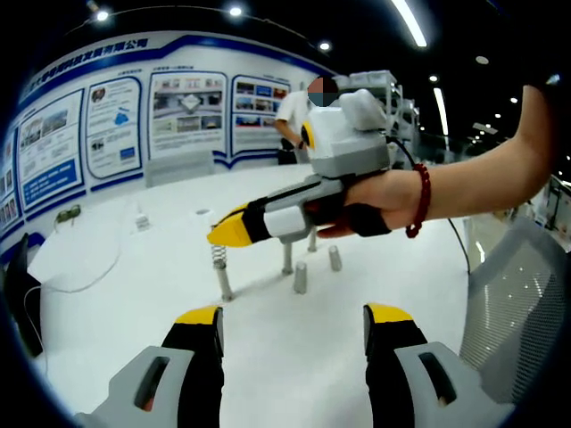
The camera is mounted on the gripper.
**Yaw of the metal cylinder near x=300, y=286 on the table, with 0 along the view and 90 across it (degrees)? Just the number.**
4

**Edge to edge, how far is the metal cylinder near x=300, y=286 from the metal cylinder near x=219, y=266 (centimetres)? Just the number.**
7.8

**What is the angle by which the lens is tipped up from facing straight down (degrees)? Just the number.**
68

